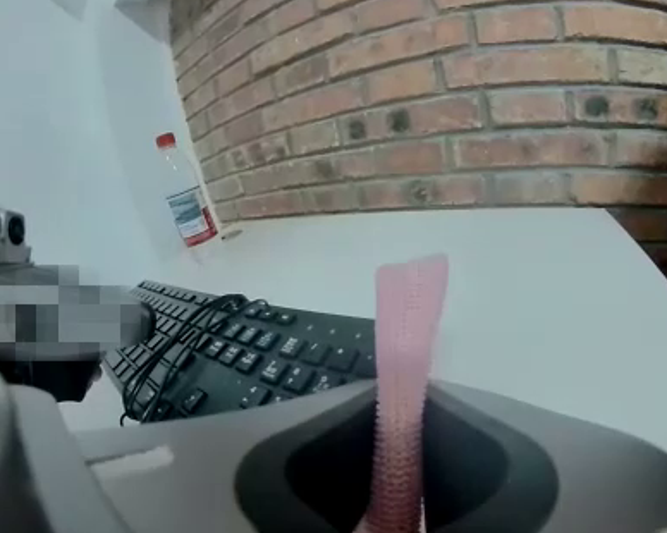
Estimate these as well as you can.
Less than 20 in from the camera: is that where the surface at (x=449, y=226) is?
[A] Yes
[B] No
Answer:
[A]
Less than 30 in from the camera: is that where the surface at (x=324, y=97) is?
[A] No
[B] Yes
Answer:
[B]
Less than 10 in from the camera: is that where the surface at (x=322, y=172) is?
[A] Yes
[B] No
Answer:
[B]
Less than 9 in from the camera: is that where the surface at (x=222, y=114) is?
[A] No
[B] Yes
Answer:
[A]
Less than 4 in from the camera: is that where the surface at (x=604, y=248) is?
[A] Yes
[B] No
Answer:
[B]
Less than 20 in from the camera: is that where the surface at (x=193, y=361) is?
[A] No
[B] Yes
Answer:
[B]
